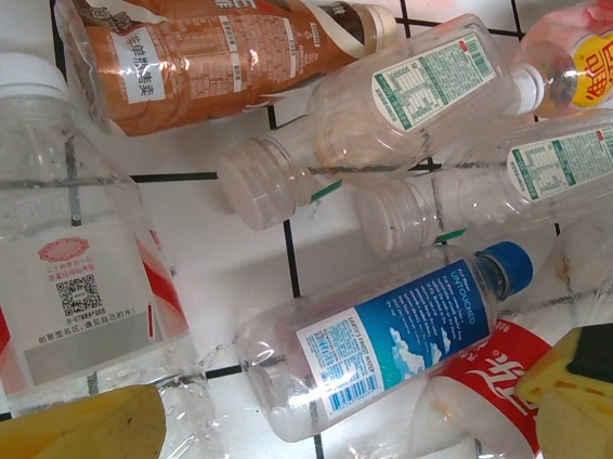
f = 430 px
If the brown bottle at [216, 49] and the blue-label bottle at [390, 341] got mixed up and traded places, where would the blue-label bottle at [390, 341] sit relative to the brown bottle at [216, 49] afterward, left or right?
=> left
Suppose something hits the brown bottle at [216, 49] on the side next to the blue-label bottle at [390, 341]. Does the brown bottle at [216, 49] move right or left in the image?
=> left
